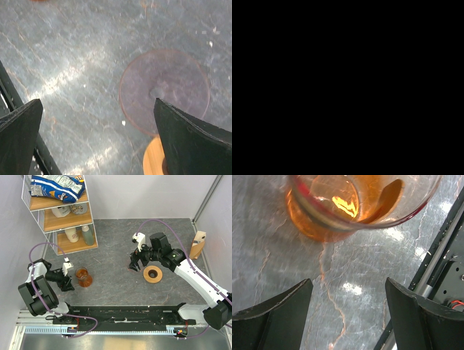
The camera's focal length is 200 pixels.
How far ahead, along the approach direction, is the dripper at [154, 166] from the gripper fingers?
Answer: about 0.016 m
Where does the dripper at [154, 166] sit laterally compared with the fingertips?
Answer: right: 0.090 m
